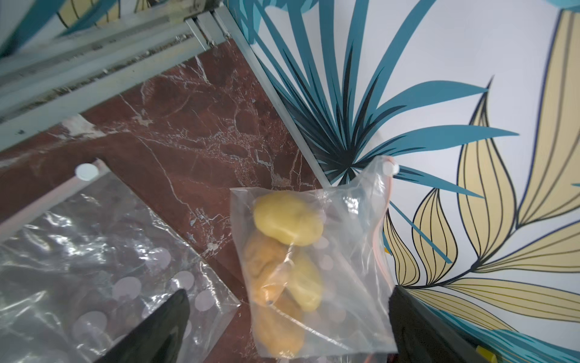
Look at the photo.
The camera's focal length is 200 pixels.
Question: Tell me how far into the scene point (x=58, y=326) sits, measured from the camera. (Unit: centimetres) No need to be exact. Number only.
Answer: 19

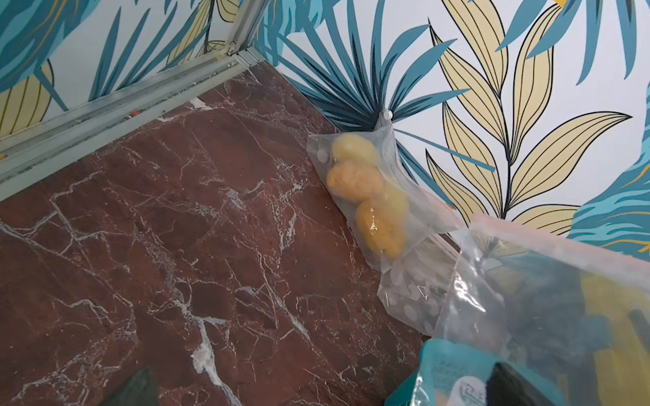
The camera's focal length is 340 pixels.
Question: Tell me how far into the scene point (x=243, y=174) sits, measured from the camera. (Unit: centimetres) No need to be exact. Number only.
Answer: 47

